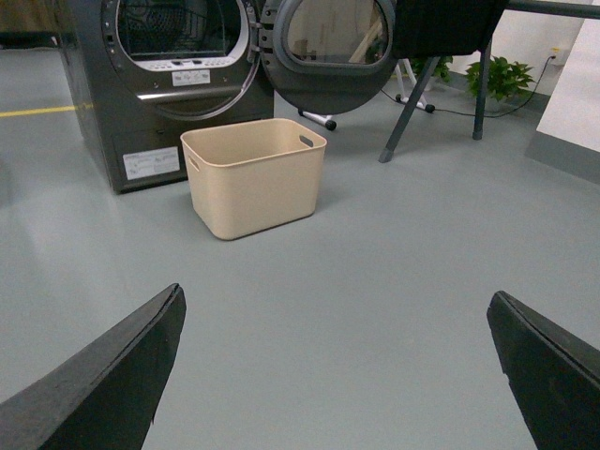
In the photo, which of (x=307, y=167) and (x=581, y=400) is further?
(x=307, y=167)

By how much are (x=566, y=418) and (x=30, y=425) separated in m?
0.096

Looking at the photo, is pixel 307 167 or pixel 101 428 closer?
pixel 101 428

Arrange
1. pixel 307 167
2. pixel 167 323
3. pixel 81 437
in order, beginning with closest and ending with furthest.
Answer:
pixel 81 437 < pixel 167 323 < pixel 307 167

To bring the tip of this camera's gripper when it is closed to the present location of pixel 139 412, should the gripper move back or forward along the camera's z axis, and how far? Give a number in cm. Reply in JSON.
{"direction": "back", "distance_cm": 2.3}

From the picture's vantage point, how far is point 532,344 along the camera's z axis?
0.083 meters

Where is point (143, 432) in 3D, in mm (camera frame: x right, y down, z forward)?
(-35, 45, 83)

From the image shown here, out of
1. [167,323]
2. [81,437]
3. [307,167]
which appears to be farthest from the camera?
[307,167]

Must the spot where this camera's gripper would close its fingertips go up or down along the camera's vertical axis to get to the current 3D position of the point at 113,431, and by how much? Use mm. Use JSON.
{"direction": "down", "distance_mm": 20}

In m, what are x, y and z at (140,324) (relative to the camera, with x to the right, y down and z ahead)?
(-0.034, 0.020, 0.080)

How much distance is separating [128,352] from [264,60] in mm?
1298

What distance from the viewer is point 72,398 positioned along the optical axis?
2.39 inches

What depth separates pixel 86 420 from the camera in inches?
2.46

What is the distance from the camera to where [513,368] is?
0.290ft

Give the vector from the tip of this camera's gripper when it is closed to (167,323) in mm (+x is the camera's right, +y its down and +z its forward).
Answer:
(-42, 4, -13)

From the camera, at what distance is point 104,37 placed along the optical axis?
1.002m

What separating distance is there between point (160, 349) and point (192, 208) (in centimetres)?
117.5

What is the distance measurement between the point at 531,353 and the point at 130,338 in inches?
3.44

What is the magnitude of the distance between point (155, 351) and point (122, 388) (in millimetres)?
12

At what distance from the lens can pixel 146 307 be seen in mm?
87

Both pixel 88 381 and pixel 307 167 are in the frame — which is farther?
pixel 307 167

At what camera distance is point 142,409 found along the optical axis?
0.081 meters

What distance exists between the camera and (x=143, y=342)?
7.8 cm

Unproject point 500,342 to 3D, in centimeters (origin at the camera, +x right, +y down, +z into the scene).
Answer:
(5.3, 2.9, 9.7)

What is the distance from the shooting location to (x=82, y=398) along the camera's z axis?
0.061 meters

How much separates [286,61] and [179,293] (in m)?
1.251

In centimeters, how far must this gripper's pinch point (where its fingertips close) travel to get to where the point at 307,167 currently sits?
103.2
